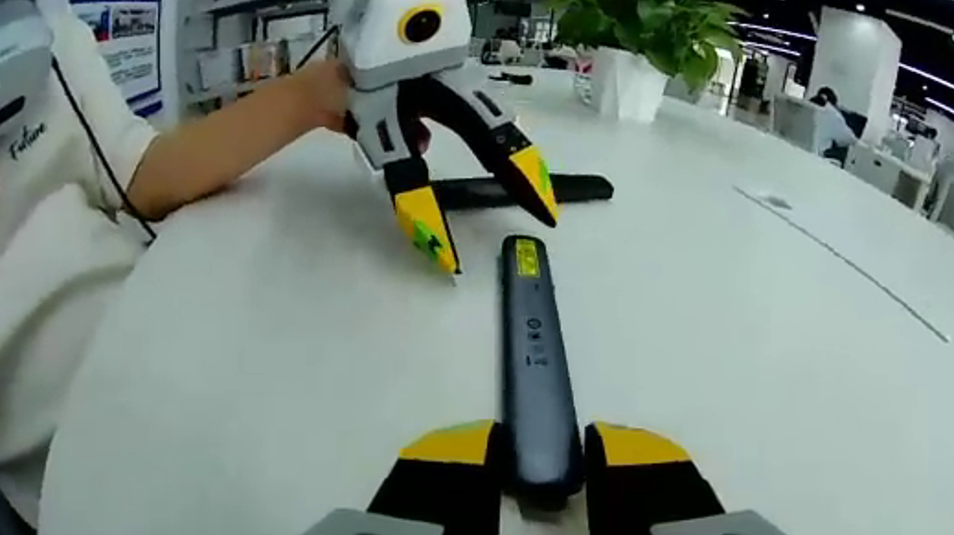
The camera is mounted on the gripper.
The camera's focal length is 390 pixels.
[request] Can you see whether the slim dark laser pointer or the black remote is farther from the camera?
[reply] black remote
[request] The slim dark laser pointer less wide than 1 cm?
[reply] no
[request] Range to the white table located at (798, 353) in centimetres? Roughly is fine. Just the number.
[reply] 17
[request] What's the range from the camera to the potted plant in centimetres? Roughly is fine. Just the number.
[reply] 51
[request] How much is the distance from the potted plant located at (649, 22) to the white table in centimetres? Roughly is fine. Just the number.
[reply] 53
